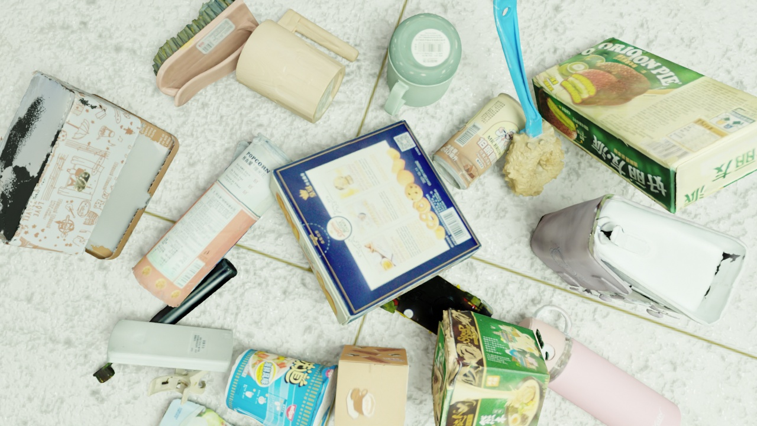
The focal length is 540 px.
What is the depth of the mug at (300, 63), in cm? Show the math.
Edges: (248, 37), (338, 89)
Actual span ≈ 12.6 cm
Span in pixels = sqrt((338 - 248)^2 + (89 - 37)^2) = 104 px
Depth = focal length * actual span / span in pixels = 540 * 12.6 / 104 = 65.4 cm
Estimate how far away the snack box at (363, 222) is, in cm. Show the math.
Edges: (339, 143), (413, 288)
Actual span ≈ 18.4 cm
Span in pixels = sqrt((413 - 339)^2 + (288 - 143)^2) = 163 px
Depth = focal length * actual span / span in pixels = 540 * 18.4 / 163 = 61.0 cm
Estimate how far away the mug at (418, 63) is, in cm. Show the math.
Edges: (423, 13), (423, 106)
Actual span ≈ 10.9 cm
Span in pixels = 106 - 13 = 93 px
Depth = focal length * actual span / span in pixels = 540 * 10.9 / 93 = 63.3 cm
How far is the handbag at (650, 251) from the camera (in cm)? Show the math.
Edges: (539, 221), (733, 286)
Actual span ≈ 21.9 cm
Span in pixels = sqrt((733 - 539)^2 + (286 - 221)^2) = 205 px
Depth = focal length * actual span / span in pixels = 540 * 21.9 / 205 = 57.7 cm
